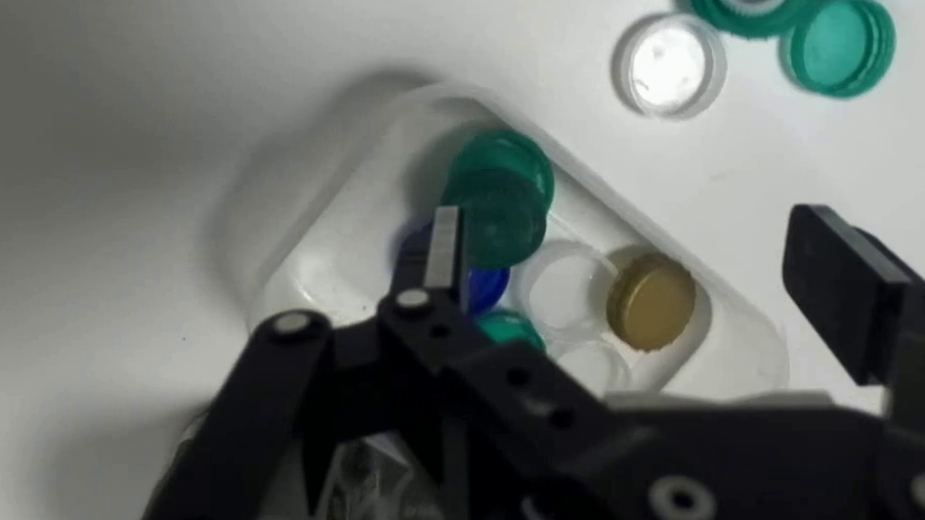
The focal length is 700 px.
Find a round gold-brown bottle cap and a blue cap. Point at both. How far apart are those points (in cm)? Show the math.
Round gold-brown bottle cap: pixel (654, 303), depth ≈ 28.4 cm
Blue cap: pixel (487, 288), depth ≈ 27.1 cm
Gap in the image plane ≈ 6.8 cm
Depth gap = 28.4 - 27.1 = 1.3 cm
Total distance = sqrt(gap in the image plane^2 + depth gap^2) = sqrt(6.8^2 + 1.3^2) = 6.9 cm
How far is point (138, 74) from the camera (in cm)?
24.3
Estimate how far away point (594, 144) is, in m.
0.276
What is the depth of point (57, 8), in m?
0.234
